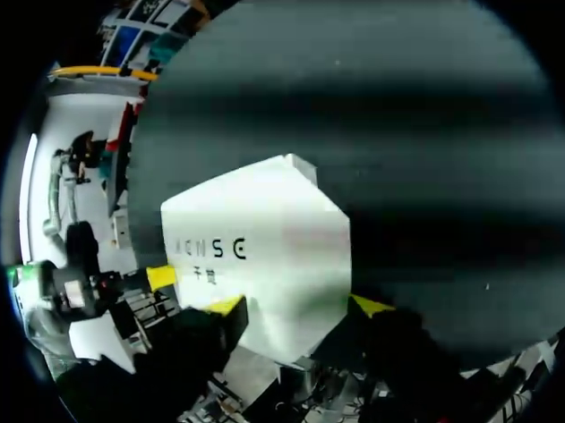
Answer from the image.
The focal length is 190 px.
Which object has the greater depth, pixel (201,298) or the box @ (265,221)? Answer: pixel (201,298)
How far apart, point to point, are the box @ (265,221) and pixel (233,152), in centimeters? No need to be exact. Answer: 12 centimeters
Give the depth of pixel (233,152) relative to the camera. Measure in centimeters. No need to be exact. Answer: 20 centimeters
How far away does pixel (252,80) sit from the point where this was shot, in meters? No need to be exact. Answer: 0.18 meters
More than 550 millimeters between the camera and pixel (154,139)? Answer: no
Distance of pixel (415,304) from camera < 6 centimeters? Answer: no
